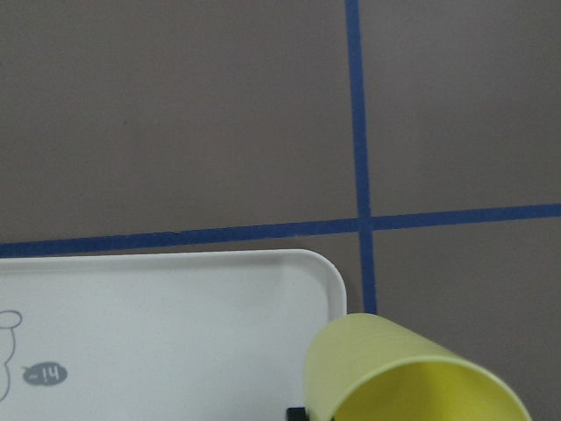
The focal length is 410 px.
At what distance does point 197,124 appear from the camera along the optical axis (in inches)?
11.24

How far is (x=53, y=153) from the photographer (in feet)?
0.906

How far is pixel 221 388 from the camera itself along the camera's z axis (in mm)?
281

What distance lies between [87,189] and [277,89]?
0.488 ft

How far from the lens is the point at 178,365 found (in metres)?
0.279

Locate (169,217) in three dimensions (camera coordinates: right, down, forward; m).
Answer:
(-0.077, 0.003, 0.282)

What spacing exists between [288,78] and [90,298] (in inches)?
8.05

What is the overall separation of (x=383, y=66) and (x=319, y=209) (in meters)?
0.115

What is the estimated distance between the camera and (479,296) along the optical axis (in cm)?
30.3

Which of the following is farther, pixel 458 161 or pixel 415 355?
pixel 458 161

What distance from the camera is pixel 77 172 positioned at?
10.92 inches

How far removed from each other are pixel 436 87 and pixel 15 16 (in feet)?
0.985

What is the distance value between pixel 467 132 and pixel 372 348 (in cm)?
20.7

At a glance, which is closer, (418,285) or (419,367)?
(419,367)

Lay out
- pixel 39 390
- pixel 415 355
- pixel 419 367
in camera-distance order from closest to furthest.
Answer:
pixel 415 355 → pixel 419 367 → pixel 39 390

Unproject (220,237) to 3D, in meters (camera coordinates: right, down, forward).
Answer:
(-0.042, 0.017, 0.286)

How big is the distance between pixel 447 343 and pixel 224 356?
0.162 meters

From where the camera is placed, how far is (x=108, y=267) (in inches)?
10.80

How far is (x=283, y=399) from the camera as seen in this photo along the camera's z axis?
285mm

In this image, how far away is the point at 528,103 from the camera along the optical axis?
0.309m

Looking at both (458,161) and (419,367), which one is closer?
(419,367)

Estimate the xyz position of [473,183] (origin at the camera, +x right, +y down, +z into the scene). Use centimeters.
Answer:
(14.4, -2.2, 30.4)

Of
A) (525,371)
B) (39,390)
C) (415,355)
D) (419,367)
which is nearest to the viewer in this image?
(415,355)
